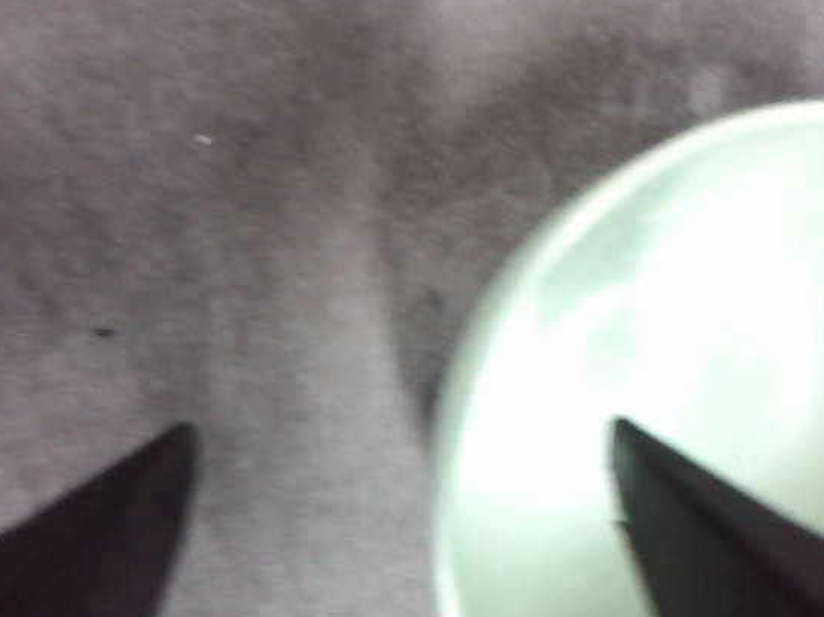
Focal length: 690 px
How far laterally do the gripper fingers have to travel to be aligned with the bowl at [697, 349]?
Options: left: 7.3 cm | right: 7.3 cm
right: 7.3 cm

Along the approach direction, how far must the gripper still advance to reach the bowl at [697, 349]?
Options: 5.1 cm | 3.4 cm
5.1 cm

